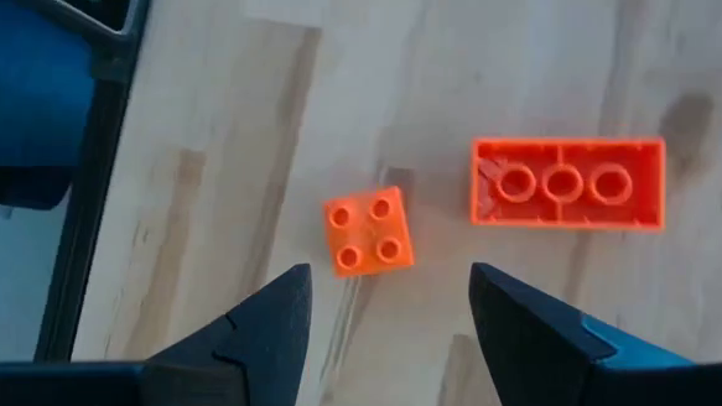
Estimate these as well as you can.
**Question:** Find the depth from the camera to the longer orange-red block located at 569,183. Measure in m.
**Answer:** 0.146

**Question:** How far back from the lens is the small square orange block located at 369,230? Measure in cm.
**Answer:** 15.7

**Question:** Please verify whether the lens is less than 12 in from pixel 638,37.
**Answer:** Yep.

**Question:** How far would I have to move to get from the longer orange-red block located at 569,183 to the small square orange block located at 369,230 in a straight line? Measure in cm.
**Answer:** 7.5

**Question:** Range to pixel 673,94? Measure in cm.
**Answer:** 16.0

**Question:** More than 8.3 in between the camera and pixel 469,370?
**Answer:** Nope.

